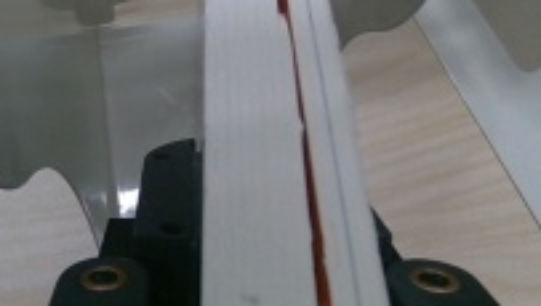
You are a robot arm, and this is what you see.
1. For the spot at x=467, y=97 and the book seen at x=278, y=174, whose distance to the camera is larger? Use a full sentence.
In terms of distance to the camera, between the spot at x=467, y=97 and the book seen at x=278, y=174 the larger belongs to the spot at x=467, y=97.
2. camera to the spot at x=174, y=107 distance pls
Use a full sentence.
In this image, the depth of the spot at x=174, y=107 is roughly 228 mm.
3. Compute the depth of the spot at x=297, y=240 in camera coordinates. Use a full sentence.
Looking through the camera, the spot at x=297, y=240 is about 72 mm away.
